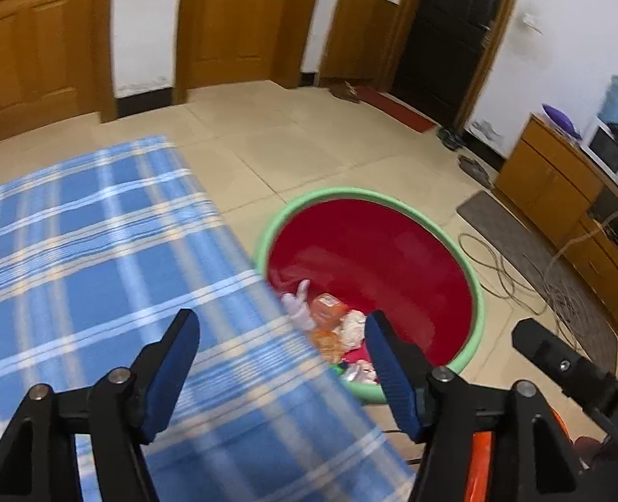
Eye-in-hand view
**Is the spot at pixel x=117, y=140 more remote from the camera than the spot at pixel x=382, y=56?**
no

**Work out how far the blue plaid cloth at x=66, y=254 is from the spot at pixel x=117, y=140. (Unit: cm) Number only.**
136.5

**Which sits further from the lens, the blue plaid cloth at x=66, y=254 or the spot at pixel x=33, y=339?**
blue plaid cloth at x=66, y=254

